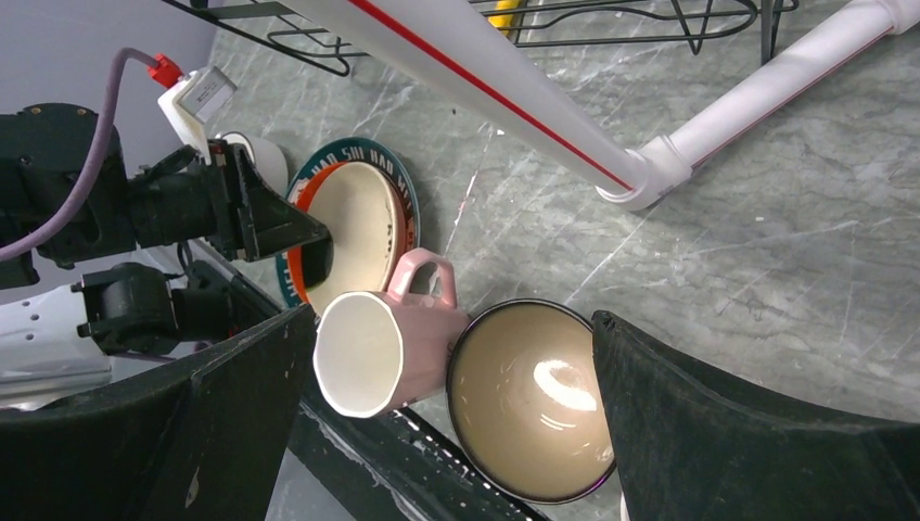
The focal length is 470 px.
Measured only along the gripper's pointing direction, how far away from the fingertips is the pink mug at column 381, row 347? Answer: 3.5 inches
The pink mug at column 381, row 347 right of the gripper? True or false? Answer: false
